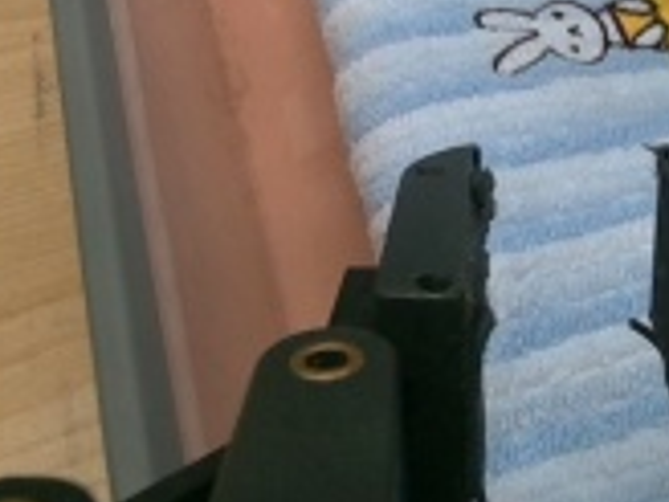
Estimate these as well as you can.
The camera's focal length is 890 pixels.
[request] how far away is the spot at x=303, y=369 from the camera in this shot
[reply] 7.4 cm
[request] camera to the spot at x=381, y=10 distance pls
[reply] 19.5 cm
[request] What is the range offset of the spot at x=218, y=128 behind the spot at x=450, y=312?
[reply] 11.7 cm
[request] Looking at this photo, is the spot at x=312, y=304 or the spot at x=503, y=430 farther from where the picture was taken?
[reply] The spot at x=312, y=304
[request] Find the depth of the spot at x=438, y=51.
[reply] 18.8 cm
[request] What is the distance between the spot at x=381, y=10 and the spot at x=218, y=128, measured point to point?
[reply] 4.4 cm
